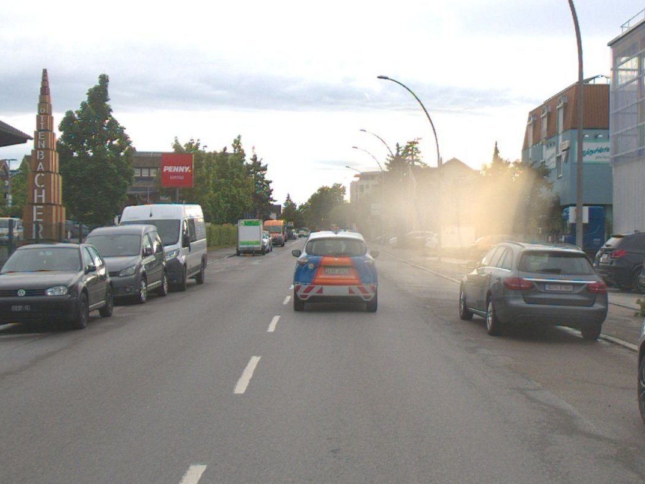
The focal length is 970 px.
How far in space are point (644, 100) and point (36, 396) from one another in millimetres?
46359

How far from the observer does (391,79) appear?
54.6m

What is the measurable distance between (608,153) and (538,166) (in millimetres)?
4679

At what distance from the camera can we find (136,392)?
377 inches

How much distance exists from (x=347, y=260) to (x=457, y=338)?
472cm

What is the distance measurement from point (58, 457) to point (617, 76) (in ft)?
173

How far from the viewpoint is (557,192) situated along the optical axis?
68.3m

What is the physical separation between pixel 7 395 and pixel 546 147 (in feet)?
217

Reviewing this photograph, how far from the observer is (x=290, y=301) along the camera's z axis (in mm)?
22171

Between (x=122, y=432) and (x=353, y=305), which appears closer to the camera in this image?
(x=122, y=432)

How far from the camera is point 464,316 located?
18496 millimetres

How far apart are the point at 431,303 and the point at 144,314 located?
6522 mm

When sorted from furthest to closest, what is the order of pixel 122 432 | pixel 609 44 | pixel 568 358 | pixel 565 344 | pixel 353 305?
pixel 609 44, pixel 353 305, pixel 565 344, pixel 568 358, pixel 122 432

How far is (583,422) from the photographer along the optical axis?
8.04 meters

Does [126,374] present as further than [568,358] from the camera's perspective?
No

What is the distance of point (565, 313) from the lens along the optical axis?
14.6 m

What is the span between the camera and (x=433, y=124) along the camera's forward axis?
180 ft

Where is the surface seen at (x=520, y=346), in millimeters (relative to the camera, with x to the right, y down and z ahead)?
(2811, 1408, 13705)

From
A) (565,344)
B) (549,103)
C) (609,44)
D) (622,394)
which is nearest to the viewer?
(622,394)

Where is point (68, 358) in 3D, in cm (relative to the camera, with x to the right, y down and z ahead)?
(-329, 143, 1269)

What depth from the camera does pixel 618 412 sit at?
28.3ft

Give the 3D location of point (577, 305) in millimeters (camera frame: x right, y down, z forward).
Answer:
(3852, 911, 14556)

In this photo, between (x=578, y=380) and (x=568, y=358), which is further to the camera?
(x=568, y=358)
